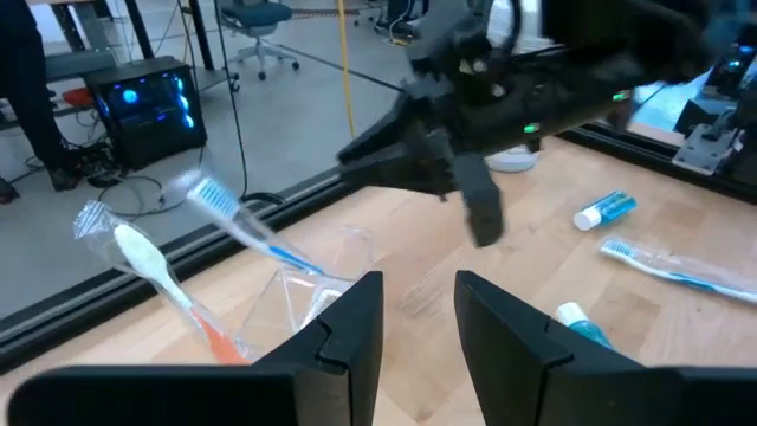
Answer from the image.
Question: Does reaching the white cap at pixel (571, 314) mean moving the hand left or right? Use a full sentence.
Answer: To grasp the white cap at pixel (571, 314), the jaws have to slide right.

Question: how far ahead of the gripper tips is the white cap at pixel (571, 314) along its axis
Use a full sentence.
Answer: Measured along the approach axis, the fingertips are short of the white cap at pixel (571, 314) by 18.6 cm.

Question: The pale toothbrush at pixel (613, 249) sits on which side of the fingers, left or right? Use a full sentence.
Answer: To line up with the pale toothbrush at pixel (613, 249), the gripper must shift right.

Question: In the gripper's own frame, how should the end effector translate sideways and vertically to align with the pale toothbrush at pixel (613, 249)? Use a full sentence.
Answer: The in-plane displacement from the gripper axis to the pale toothbrush at pixel (613, 249) amounts to 24.5 cm to the right and 12.2 cm down.

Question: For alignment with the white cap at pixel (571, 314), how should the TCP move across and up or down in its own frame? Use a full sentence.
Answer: The in-plane displacement from the gripper axis to the white cap at pixel (571, 314) amounts to 15.4 cm to the right and 13.7 cm down.

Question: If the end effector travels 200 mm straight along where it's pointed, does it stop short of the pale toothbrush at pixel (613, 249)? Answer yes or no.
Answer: Yes

